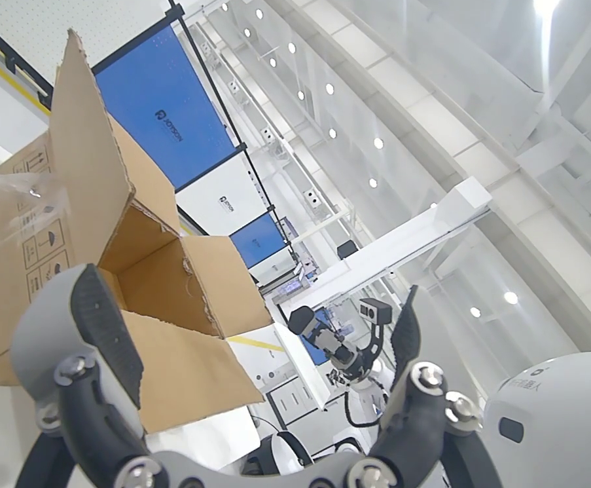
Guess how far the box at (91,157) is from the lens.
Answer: 252 mm
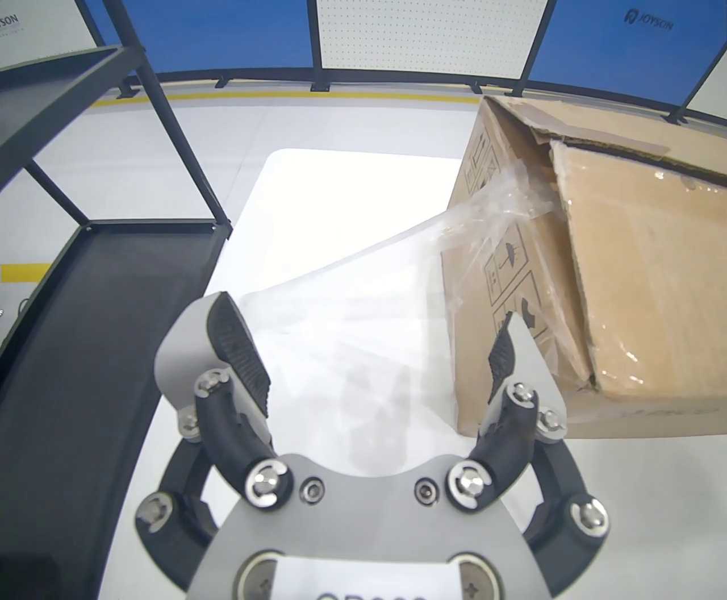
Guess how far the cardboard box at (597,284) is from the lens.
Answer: 112 mm
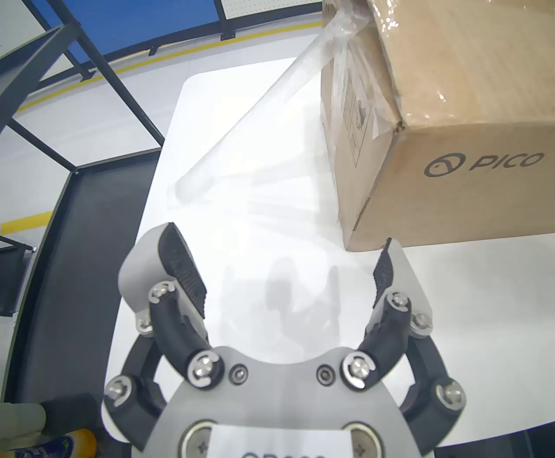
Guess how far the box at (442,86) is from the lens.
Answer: 89 mm
